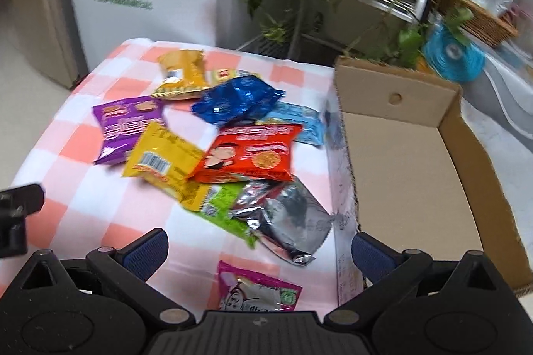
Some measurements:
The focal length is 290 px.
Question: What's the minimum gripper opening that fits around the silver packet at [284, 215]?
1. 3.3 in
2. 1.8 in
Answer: 1.

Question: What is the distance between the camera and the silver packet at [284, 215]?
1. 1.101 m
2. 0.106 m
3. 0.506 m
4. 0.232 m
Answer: 4.

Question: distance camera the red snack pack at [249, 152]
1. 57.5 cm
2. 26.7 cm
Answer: 2.

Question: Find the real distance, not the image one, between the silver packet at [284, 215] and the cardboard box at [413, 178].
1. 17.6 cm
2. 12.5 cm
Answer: 1.

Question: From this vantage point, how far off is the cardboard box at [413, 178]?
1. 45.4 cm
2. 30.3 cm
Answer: 2.

